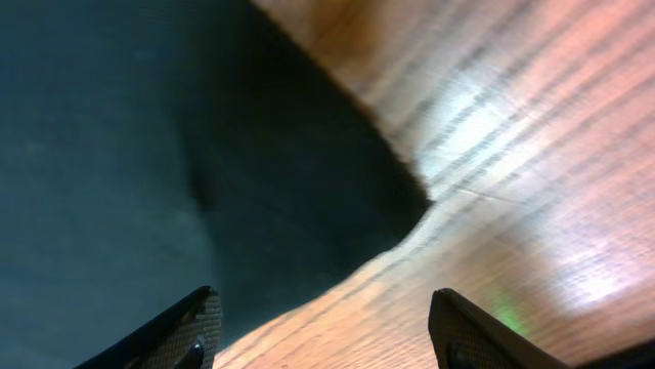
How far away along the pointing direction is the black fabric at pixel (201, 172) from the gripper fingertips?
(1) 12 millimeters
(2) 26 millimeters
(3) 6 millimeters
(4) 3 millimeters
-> 2
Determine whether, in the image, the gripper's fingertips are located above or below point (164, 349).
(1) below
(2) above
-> 2
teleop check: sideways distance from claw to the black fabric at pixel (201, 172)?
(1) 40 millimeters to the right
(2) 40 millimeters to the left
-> 2
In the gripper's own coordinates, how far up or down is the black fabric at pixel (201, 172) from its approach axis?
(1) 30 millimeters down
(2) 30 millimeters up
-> 2
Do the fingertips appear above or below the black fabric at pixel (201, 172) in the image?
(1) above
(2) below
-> 2
